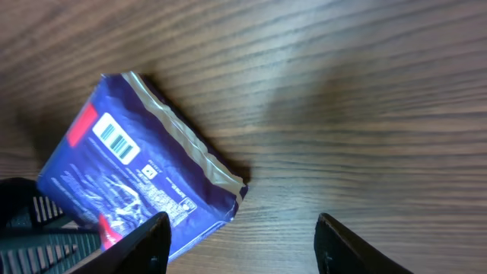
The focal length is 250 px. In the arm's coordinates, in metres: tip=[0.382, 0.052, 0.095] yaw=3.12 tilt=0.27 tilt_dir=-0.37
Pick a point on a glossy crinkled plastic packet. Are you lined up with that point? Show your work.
Glossy crinkled plastic packet: at (132, 167)
Going straight down, the gripper lands at: (275, 137)
Gap right in the picture ~ -0.087 m
Gap up in the picture ~ -0.011 m
Picture right, in the arm's axes = (cos(yaw), sin(yaw)) = (cos(3.12), sin(3.12)) = (-1.000, 0.022)
Picture up, in the arm's axes = (-sin(yaw), cos(yaw)) = (-0.022, -1.000)
Move = gap right * picture right + gap up * picture up = -0.087 * (-1.000, 0.022) + (-0.011) * (-0.022, -1.000) = (0.087, 0.009) m
Goal = tip + move = (0.382, 0.052) + (0.087, 0.009) = (0.469, 0.061) m
Length of the move = sqrt(0.087**2 + 0.009**2) = 0.087 m
Lined up (within 0.02 m)? 0.087 >= 0.02, so no
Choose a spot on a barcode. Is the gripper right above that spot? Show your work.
Barcode: at (109, 130)
Going straight down, the gripper lands at: (275, 137)
Gap right in the picture ~ -0.101 m
Gap up in the picture ~ 0.014 m
Picture right, in the arm's axes = (cos(yaw), sin(yaw)) = (cos(3.12), sin(3.12)) = (-1.000, 0.022)
Picture up, in the arm's axes = (-sin(yaw), cos(yaw)) = (-0.022, -1.000)
Move = gap right * picture right + gap up * picture up = -0.101 * (-1.000, 0.022) + 0.014 * (-0.022, -1.000) = (0.101, -0.016) m
Goal = tip + move = (0.382, 0.052) + (0.101, -0.016) = (0.483, 0.036) m
Length of the move = sqrt(0.101**2 + (-0.016)**2) = 0.102 m
Lined up (within 0.02 m)? 0.102 >= 0.02, so no
